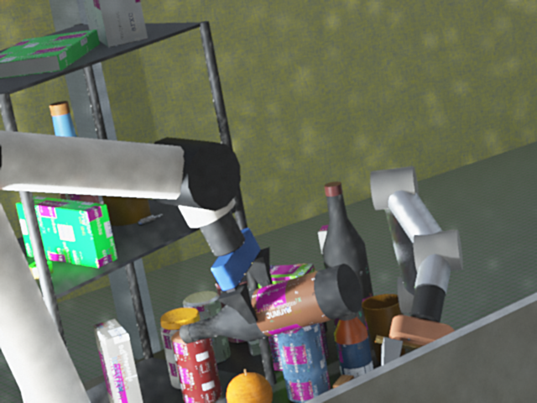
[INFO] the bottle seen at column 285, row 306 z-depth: 2.3 m
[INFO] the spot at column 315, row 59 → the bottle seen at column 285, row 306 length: 3.7 m
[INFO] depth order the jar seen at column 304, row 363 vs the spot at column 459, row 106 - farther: the spot at column 459, row 106
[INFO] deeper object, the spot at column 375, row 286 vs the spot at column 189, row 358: the spot at column 375, row 286
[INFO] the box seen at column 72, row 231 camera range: 2.4 m
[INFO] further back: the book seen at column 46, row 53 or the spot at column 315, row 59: the spot at column 315, row 59
